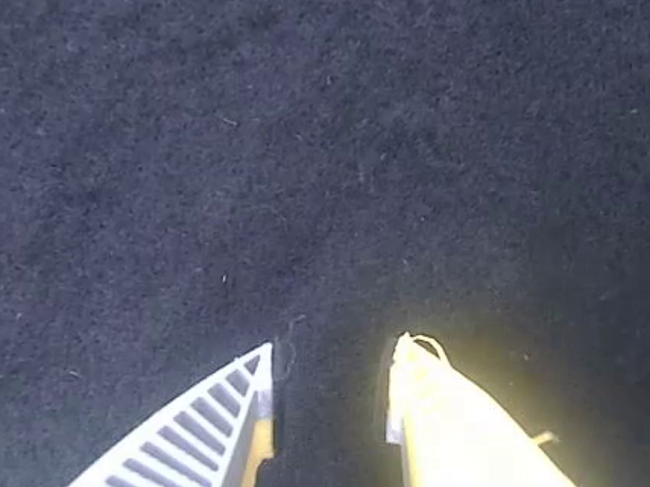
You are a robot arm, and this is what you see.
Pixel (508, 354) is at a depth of 16.0 centimeters.
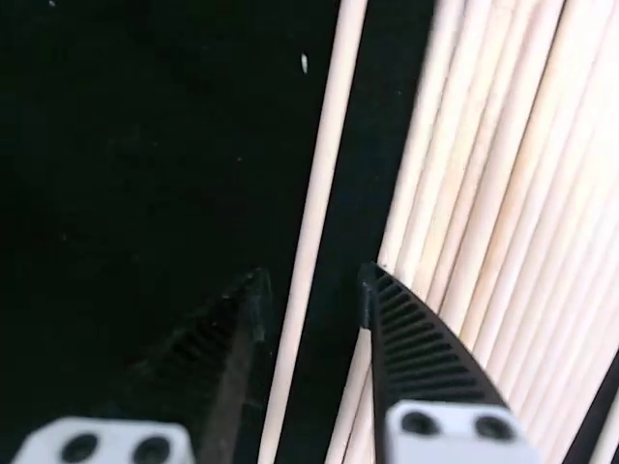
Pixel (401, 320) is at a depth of 10.8 centimeters.
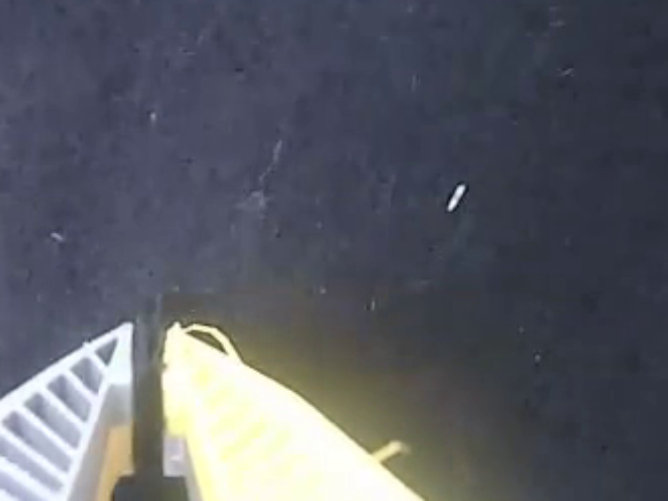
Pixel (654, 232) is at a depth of 15.0 centimeters.
